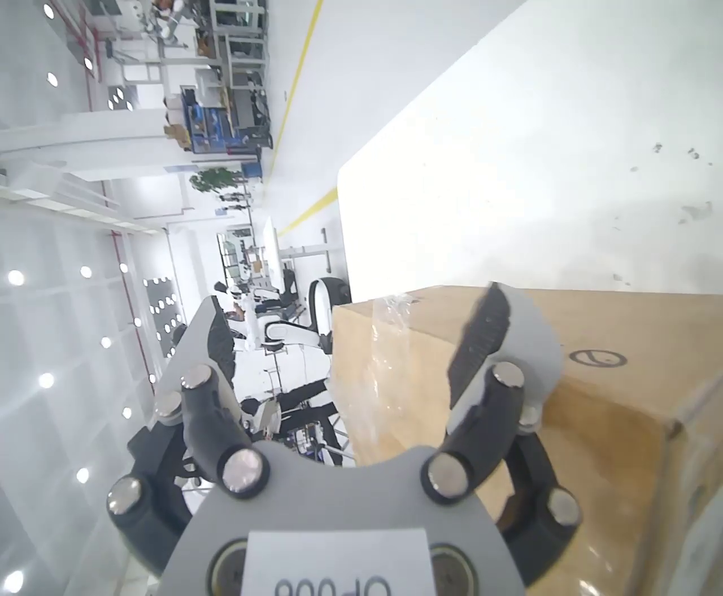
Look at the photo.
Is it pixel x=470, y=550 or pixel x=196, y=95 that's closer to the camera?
pixel x=470, y=550
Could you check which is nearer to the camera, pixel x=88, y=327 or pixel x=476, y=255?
pixel x=476, y=255
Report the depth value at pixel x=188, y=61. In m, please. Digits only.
4.20
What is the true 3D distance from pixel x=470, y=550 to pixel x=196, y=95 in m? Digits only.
6.56
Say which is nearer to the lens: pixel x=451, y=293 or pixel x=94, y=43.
pixel x=451, y=293
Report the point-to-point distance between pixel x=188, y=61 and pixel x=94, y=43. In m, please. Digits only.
1.99
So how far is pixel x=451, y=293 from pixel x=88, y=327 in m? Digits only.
6.83
